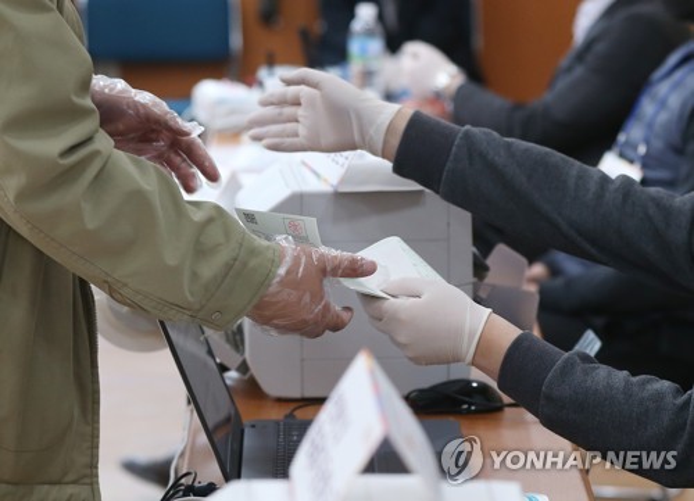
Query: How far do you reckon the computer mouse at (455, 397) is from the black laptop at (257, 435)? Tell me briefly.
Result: Around 0.25 m.
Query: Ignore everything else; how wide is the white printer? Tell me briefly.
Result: Roughly 0.32 m.
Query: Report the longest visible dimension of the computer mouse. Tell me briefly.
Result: Maybe 0.11 m.
